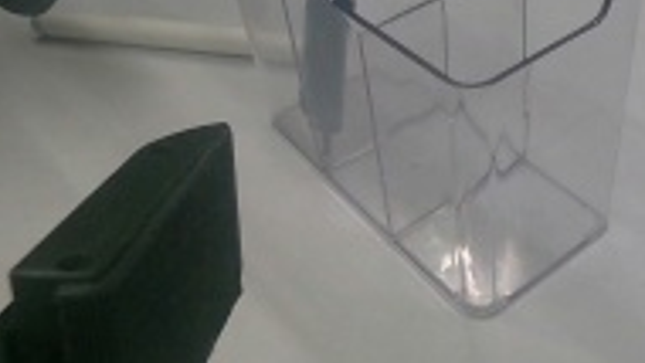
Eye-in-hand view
<question>The surface at <45, 113> vs the surface at <422, 235>: how much deeper into the scene is the first in cm?</question>
<answer>10.9cm</answer>
